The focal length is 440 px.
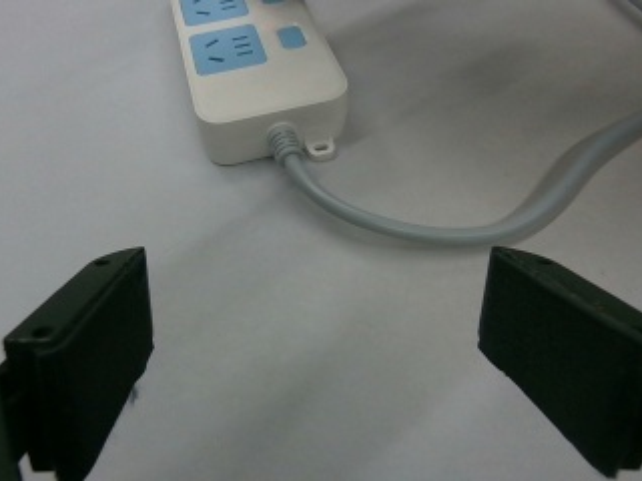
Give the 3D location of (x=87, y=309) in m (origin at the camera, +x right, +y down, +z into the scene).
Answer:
(-0.040, 0.012, 0.071)

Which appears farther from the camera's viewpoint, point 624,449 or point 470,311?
point 470,311

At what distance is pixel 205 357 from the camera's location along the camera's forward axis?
15.7cm

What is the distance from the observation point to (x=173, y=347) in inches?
6.24

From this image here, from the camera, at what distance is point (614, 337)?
70mm

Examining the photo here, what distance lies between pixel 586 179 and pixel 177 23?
8.32 inches

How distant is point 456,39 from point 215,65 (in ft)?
0.476

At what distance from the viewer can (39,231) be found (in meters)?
0.186

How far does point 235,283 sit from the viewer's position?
17.4 centimetres

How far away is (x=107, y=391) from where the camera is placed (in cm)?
7.5

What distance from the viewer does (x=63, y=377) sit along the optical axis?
0.062 metres

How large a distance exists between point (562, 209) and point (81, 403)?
0.635ft

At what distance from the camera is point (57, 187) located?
19.9 cm

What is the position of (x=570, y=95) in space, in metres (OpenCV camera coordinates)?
(0.127, -0.075, 0.234)

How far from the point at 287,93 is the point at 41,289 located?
0.134 metres

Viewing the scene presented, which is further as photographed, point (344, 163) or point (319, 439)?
point (344, 163)

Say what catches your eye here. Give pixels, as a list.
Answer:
- grey cable [460,235]

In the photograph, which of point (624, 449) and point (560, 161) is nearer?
point (624, 449)
